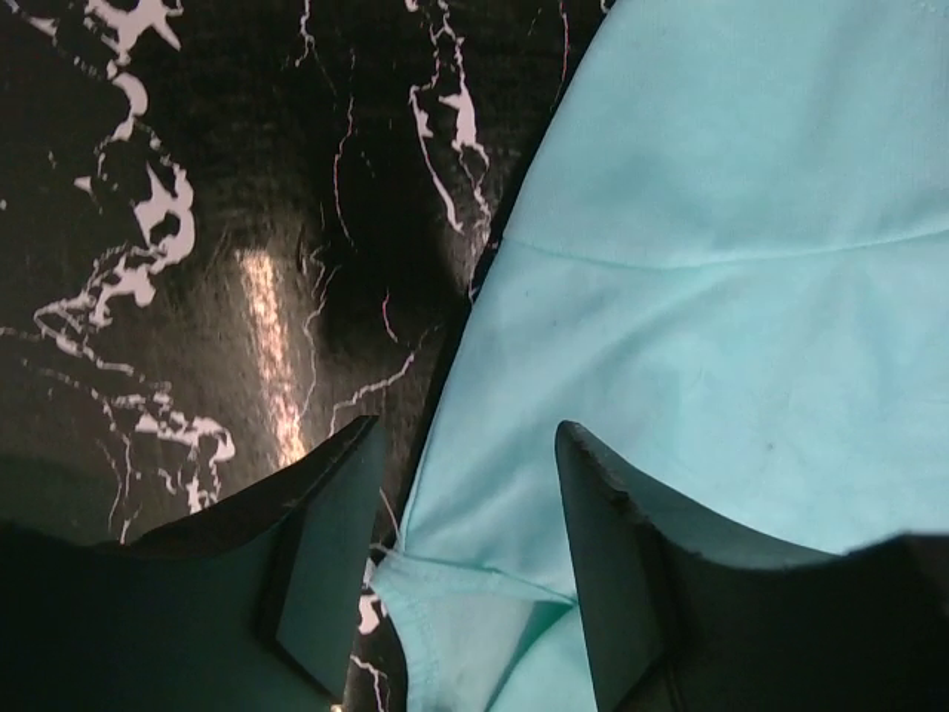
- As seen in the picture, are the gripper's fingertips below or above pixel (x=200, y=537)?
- In the picture, the gripper's fingertips are above pixel (x=200, y=537).
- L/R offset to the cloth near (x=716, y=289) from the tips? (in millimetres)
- Should be 87 mm right.
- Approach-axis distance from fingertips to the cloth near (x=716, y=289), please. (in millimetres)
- Looks like 70 mm.
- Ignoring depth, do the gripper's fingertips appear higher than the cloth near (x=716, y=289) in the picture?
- No.
